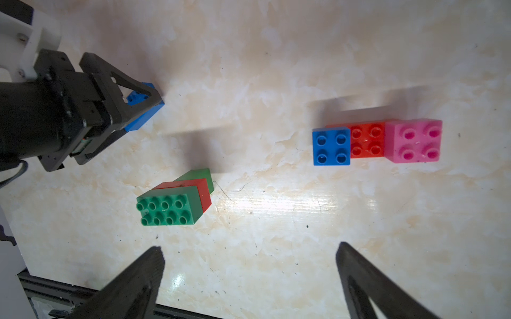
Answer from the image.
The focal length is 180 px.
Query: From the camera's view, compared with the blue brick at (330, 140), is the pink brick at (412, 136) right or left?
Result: Right
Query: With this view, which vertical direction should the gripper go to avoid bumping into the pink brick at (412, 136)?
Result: Down
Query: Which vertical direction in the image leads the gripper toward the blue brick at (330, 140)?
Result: Up
